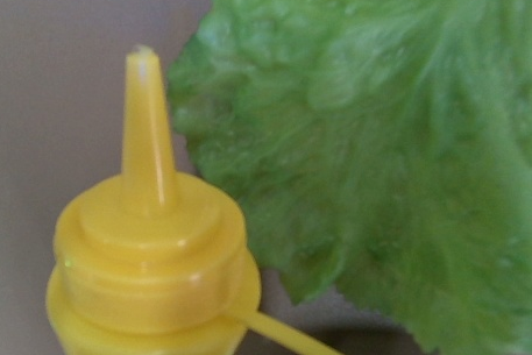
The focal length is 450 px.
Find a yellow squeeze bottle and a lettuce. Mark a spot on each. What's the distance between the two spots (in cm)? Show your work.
Yellow squeeze bottle: at (150, 293), depth ≈ 8.7 cm
Lettuce: at (383, 143), depth ≈ 10.8 cm
Difference in the image plane ≈ 6.3 cm
Depth difference = 10.8 - 8.7 = 2.1 cm
Distance = √(difference in the image plane² + depth difference²) = √(6.3² + 2.1²) = 6.6 cm
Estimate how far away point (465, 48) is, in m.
0.091
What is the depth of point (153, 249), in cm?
8.7
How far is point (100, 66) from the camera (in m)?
0.182
